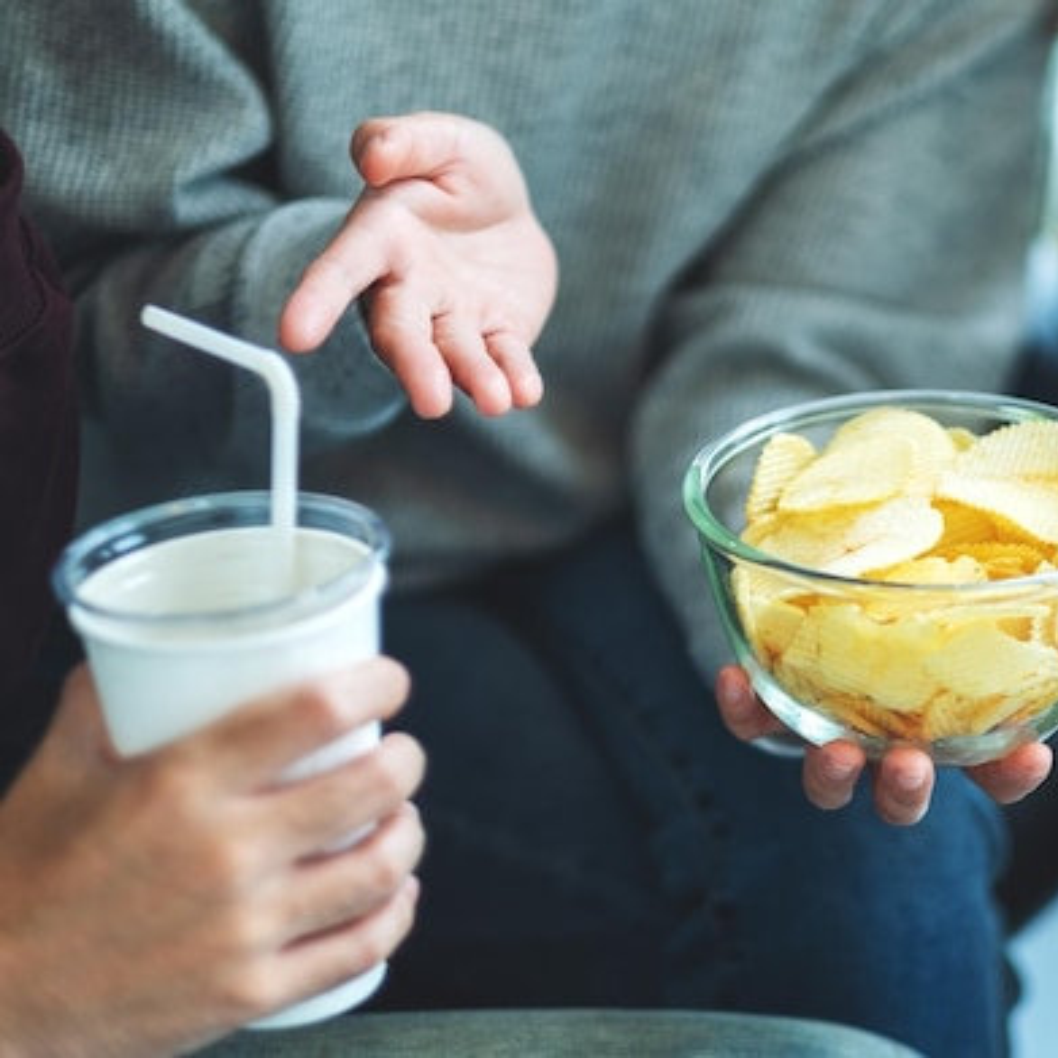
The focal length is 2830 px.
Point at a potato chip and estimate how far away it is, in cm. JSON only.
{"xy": [853, 537], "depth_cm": 91.5}
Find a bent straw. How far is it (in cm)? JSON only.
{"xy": [277, 399], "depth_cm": 81.9}
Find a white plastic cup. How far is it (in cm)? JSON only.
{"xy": [228, 629], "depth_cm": 80.4}
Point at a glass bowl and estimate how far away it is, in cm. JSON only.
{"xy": [921, 623], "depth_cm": 87.5}
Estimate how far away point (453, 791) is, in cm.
113.4
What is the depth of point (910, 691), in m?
0.89
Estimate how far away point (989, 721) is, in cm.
91.1
